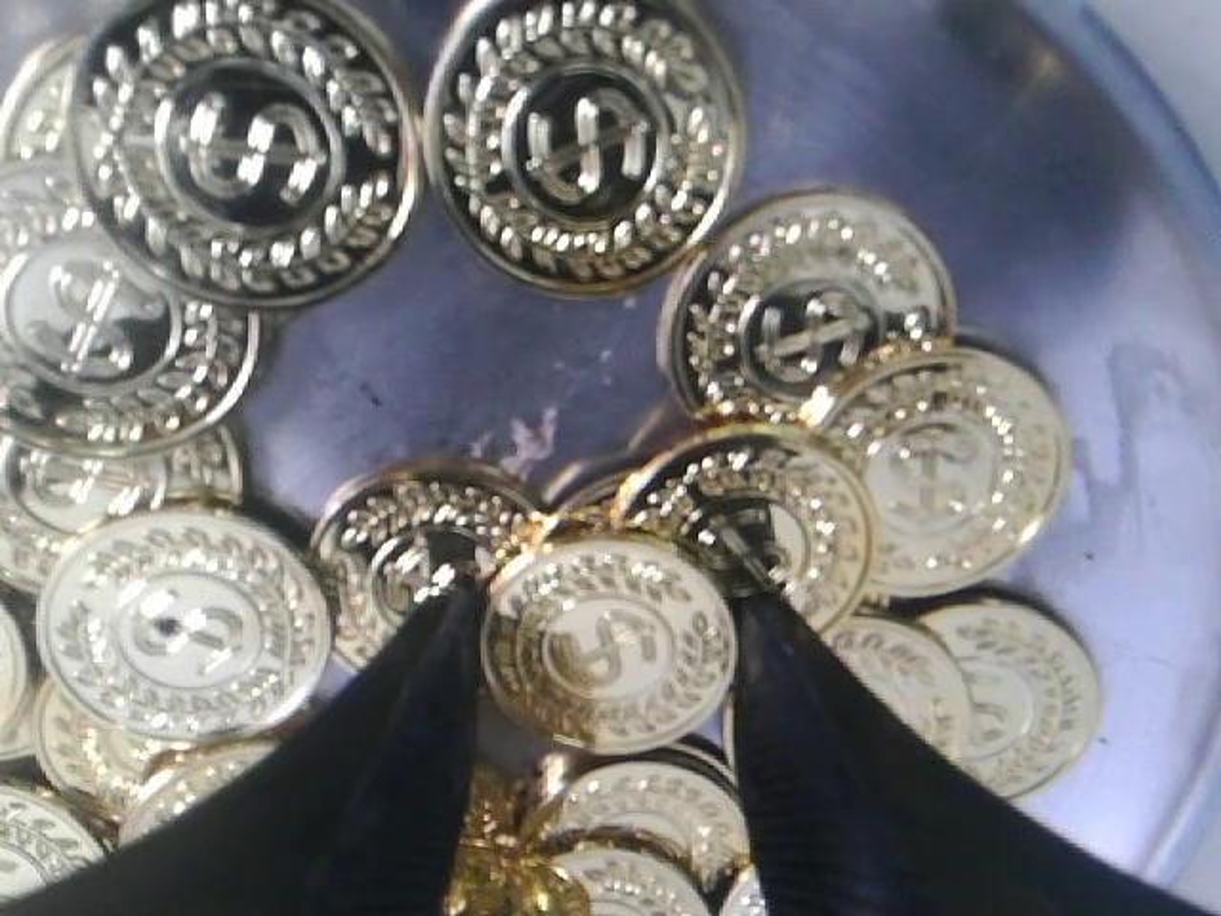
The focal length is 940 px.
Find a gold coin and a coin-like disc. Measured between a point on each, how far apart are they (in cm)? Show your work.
Gold coin: pixel (951, 434), depth ≈ 11.7 cm
Coin-like disc: pixel (607, 634), depth ≈ 11.5 cm
Difference in the image plane ≈ 4.9 cm
Depth difference = 11.7 - 11.5 = 0.2 cm
Total distance = √(difference in the image plane² + depth difference²) = √(4.9² + 0.2²) = 4.9 cm
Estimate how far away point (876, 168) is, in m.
0.106
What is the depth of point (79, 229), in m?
0.099
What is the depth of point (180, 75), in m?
0.096
